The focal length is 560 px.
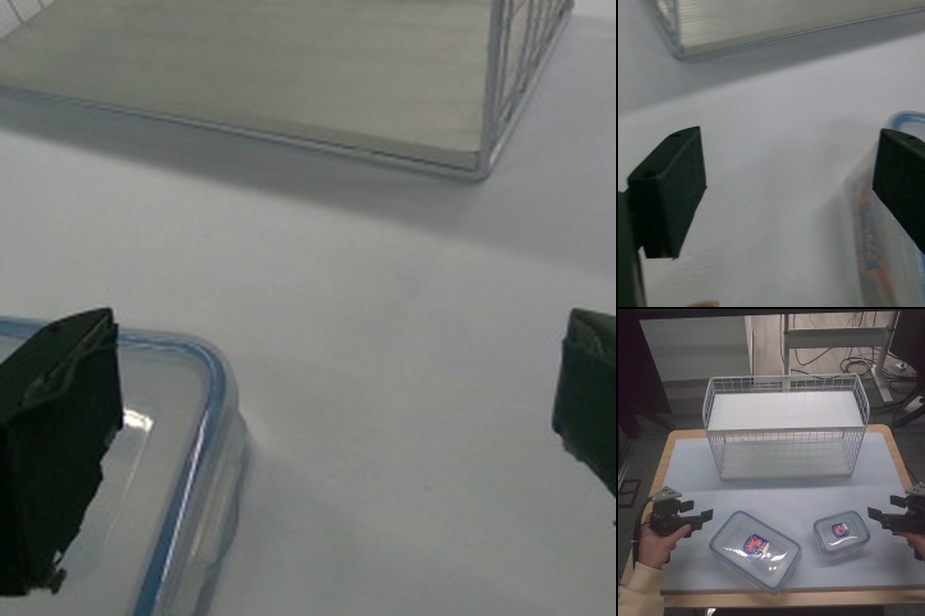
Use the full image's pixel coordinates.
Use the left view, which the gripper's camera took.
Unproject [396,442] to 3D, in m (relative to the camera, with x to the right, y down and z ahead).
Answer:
(0.030, 0.045, 0.189)

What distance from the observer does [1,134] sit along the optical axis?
360 millimetres

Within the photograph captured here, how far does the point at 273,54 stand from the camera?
0.331 m

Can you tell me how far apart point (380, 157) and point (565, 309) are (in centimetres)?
11.4

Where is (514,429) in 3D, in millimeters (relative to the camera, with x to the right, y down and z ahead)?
(68, 40, 185)

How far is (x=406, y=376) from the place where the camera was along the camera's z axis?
0.667ft

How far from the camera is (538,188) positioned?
246 mm

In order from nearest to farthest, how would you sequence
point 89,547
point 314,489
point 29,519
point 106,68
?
1. point 29,519
2. point 89,547
3. point 314,489
4. point 106,68

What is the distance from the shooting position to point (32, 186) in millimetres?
318

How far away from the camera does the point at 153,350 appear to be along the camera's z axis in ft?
0.532

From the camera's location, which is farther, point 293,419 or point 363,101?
point 363,101

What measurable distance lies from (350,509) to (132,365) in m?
0.082

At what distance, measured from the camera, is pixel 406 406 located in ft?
0.643

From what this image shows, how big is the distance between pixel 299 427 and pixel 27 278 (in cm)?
16.4

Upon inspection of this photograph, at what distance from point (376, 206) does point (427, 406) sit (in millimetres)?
102

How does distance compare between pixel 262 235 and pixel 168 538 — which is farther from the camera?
pixel 262 235

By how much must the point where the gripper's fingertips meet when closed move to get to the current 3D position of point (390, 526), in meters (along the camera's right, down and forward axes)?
(0.021, 0.059, 0.060)

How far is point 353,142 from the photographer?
27.5cm

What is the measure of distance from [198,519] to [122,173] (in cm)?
22.8

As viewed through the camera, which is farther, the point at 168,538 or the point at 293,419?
the point at 293,419

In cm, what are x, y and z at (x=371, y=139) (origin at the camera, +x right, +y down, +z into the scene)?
(3.0, -8.1, 26.9)

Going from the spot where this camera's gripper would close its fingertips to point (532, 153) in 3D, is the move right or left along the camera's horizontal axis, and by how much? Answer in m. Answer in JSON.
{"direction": "right", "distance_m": 0.099}

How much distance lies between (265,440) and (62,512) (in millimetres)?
122

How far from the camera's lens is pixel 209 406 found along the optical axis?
0.150 metres

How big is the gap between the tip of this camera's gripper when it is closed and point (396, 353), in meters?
0.101

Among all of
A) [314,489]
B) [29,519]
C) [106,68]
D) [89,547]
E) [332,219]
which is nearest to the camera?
[29,519]

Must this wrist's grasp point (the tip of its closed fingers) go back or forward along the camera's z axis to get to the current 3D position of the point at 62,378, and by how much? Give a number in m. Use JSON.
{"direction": "back", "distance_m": 0.035}
